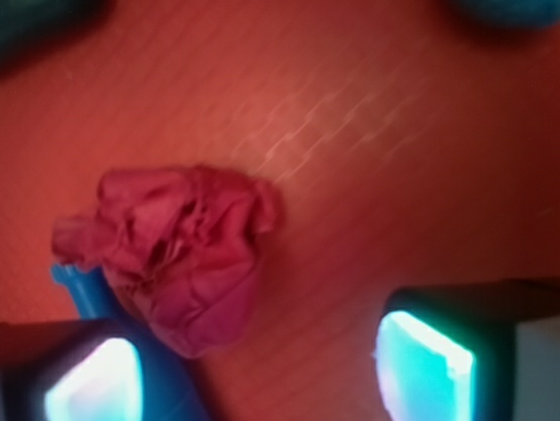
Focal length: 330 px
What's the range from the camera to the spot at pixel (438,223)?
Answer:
About 10.2 cm
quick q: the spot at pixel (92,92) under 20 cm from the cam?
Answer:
Yes
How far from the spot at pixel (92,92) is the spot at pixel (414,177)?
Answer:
About 11.4 cm
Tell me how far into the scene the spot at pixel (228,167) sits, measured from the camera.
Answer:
About 11.0 cm
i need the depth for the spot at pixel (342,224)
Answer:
About 10.7 cm
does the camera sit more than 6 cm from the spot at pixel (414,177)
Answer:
Yes
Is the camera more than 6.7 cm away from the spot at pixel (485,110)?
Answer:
Yes
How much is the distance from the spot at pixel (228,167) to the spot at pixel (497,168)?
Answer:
About 8.1 cm
